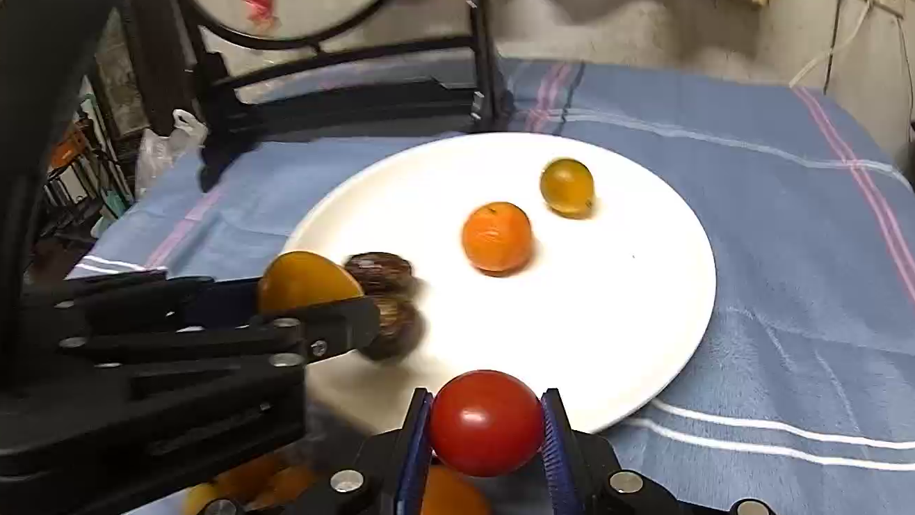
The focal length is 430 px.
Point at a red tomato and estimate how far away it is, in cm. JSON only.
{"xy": [487, 417], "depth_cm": 10.2}
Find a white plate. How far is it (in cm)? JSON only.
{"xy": [607, 313], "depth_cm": 23.0}
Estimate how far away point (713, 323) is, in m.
0.220
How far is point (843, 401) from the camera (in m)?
0.169
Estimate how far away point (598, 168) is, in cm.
29.2
